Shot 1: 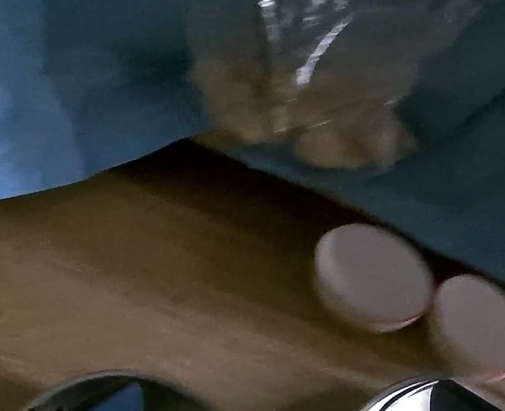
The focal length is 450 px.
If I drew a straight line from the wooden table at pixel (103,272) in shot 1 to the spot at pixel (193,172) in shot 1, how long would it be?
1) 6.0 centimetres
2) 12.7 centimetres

2

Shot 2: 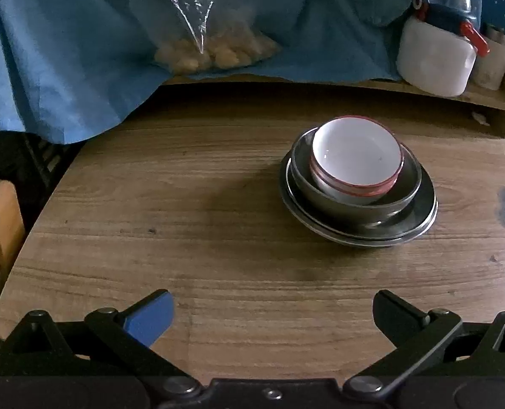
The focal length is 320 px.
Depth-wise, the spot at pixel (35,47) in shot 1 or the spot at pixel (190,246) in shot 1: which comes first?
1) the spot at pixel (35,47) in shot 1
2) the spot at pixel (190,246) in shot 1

1

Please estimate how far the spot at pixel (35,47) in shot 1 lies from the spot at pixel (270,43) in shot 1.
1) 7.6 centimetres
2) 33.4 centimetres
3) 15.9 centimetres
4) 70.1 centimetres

3

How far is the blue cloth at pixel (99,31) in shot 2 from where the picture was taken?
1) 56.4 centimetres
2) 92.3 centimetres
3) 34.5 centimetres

3

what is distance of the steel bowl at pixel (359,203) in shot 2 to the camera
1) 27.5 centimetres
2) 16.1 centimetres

1

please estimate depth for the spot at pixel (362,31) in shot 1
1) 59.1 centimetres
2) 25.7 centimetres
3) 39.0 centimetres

2

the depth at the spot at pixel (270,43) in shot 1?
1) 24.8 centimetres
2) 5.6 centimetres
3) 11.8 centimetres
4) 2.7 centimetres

1

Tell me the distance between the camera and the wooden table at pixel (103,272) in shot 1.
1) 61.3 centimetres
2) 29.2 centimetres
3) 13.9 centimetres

2

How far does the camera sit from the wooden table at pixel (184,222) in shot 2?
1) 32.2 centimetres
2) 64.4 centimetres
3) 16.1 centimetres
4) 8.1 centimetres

1

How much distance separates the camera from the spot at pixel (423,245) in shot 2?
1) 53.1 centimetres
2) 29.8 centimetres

2

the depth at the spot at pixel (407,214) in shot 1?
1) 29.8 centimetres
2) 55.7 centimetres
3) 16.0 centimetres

1

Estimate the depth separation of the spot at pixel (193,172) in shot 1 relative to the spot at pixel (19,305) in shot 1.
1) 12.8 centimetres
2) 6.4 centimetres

1

